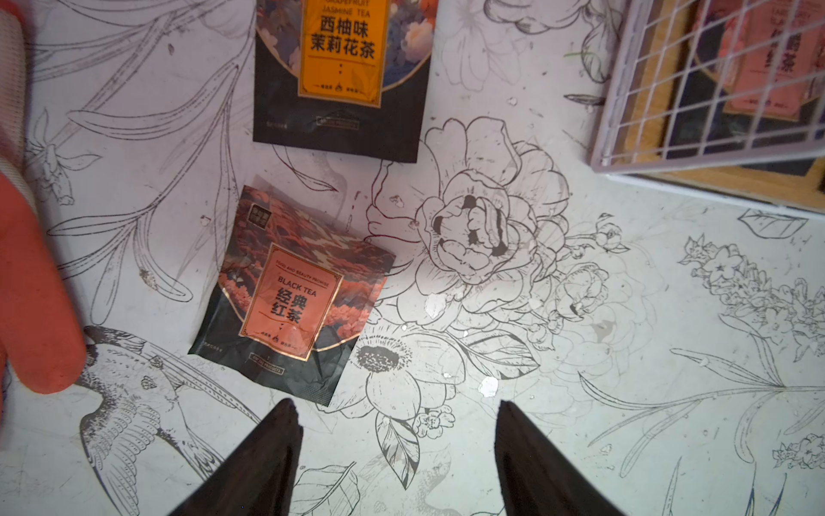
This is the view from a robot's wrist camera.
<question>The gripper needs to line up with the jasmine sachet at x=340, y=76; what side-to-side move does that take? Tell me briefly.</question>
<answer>Maybe 26mm left.</answer>
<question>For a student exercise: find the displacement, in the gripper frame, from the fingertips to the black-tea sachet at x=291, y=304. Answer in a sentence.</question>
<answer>I'd say 54mm left, 1mm up and 56mm forward.</answer>
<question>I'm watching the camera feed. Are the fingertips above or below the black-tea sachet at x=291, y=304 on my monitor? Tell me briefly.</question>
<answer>In the frame, the fingertips are below the black-tea sachet at x=291, y=304.</answer>
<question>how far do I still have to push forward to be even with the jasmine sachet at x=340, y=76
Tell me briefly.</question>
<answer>Approximately 86mm.</answer>
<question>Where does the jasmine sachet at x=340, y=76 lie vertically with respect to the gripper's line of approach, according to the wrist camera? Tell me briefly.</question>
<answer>95mm up relative to the gripper axis.</answer>
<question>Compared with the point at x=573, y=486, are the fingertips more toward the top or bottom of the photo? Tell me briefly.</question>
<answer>The fingertips are nearer the top of the photo than the point at x=573, y=486.</answer>
